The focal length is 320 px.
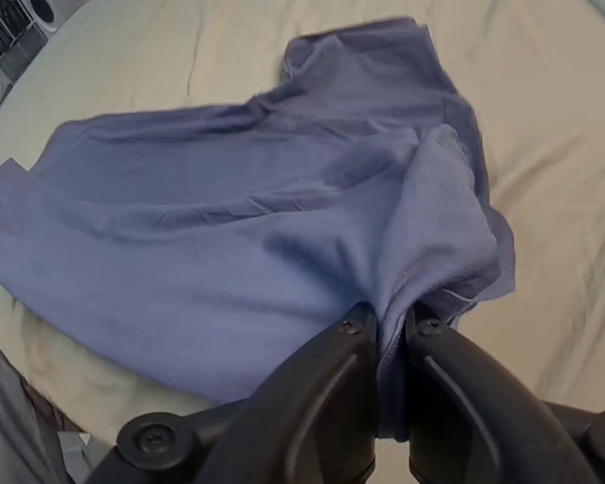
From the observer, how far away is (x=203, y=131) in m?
0.323

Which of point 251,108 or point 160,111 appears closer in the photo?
point 251,108

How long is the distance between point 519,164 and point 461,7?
26.3cm

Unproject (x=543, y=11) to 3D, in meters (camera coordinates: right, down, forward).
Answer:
(0.315, -0.306, 0.266)

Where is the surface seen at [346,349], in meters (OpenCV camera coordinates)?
(0.011, 0.029, 0.085)

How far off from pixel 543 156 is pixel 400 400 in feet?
0.831

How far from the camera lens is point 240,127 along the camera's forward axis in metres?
0.305

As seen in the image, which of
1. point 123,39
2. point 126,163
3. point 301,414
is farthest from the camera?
point 123,39

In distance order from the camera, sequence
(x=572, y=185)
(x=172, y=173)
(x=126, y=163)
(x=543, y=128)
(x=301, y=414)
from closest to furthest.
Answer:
(x=301, y=414), (x=572, y=185), (x=543, y=128), (x=172, y=173), (x=126, y=163)

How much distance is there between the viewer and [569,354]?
171 millimetres

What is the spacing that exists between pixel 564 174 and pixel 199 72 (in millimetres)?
461

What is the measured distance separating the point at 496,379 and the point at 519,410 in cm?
1.2

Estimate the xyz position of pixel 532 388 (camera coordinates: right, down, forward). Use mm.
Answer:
(149, 114, 175)

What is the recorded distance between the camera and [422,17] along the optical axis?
321 mm

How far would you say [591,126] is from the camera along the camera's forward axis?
8.19 inches

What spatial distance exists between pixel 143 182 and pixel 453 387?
34.3cm

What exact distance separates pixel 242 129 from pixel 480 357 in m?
0.291

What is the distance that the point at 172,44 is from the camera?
46.2 centimetres

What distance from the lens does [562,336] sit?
0.177 metres

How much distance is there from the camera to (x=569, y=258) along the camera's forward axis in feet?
0.624

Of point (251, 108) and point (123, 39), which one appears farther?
point (123, 39)

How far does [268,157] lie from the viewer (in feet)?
0.900

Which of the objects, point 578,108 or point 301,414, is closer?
point 301,414
